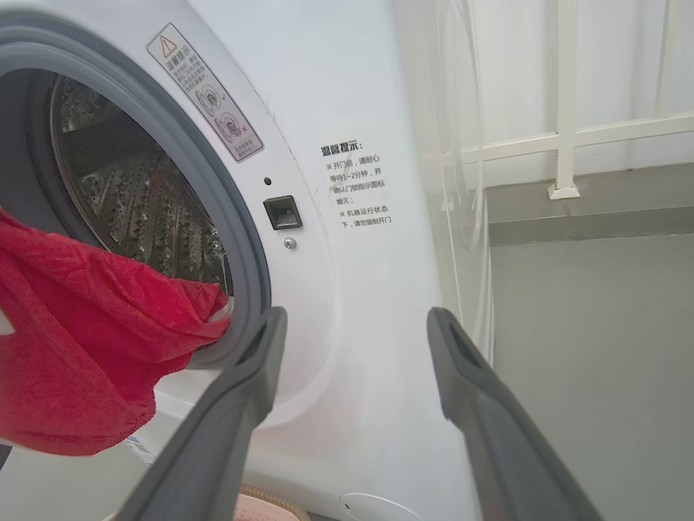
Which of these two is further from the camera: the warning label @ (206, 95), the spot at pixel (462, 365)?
the warning label @ (206, 95)

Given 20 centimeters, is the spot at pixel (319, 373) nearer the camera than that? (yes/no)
no

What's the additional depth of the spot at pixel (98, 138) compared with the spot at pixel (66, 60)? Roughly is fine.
27 centimeters

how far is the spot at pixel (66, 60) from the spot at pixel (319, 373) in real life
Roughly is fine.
29 centimeters

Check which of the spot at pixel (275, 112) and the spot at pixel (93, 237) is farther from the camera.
the spot at pixel (93, 237)

